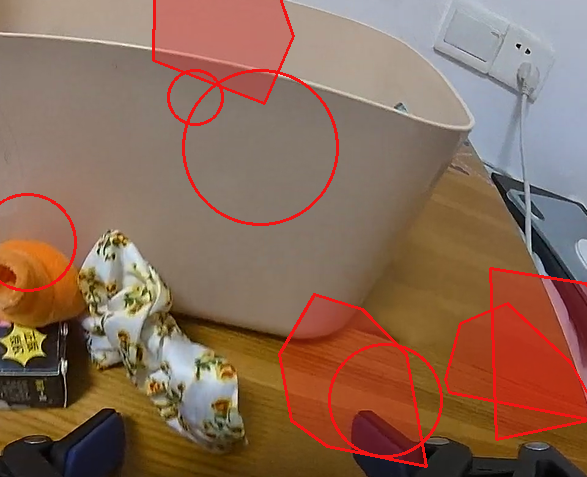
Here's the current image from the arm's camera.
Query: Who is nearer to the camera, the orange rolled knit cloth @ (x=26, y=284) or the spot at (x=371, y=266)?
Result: the orange rolled knit cloth @ (x=26, y=284)
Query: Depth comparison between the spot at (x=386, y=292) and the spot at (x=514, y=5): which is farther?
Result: the spot at (x=514, y=5)
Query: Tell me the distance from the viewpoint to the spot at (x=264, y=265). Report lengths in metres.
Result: ~0.16 m
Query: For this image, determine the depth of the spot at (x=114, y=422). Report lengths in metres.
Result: ~0.12 m
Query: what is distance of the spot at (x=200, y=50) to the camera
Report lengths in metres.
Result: ~0.30 m
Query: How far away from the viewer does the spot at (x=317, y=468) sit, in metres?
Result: ~0.16 m
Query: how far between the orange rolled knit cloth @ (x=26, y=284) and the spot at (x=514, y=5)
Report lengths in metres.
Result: ~0.65 m
